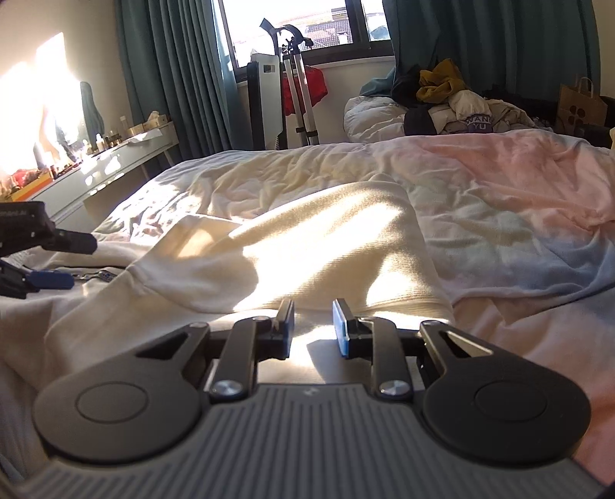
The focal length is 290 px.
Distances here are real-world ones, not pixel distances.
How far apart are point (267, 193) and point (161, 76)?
1714 mm

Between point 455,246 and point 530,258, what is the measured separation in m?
0.088

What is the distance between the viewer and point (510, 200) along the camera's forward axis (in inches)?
12.79

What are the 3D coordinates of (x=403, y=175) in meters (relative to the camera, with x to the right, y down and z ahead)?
(0.140, -0.099, 0.422)

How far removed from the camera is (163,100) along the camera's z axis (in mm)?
1595

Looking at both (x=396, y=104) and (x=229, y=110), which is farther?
(x=229, y=110)

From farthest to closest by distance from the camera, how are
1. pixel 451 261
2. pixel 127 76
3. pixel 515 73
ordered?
pixel 127 76
pixel 515 73
pixel 451 261

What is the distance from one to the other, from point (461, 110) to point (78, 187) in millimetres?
1671

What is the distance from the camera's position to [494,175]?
0.379m

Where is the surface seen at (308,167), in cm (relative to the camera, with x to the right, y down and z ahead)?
(-0.9, -13.4, 52.3)

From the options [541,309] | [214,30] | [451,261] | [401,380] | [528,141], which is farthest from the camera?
[214,30]

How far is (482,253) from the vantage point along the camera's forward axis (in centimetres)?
26.2

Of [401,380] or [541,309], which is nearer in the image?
[401,380]

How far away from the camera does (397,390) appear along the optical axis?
2.18 inches

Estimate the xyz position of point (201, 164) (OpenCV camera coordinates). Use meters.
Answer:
(-0.274, -0.184, 0.653)

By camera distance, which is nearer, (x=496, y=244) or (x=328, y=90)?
(x=496, y=244)

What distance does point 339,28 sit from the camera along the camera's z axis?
4.472 ft

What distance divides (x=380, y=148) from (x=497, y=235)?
0.295 metres

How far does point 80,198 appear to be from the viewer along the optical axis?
3.303ft

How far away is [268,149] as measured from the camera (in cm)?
102.0

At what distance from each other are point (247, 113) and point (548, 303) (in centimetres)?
180.5

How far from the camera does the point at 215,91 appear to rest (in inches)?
59.25

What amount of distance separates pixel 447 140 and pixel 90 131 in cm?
187.0
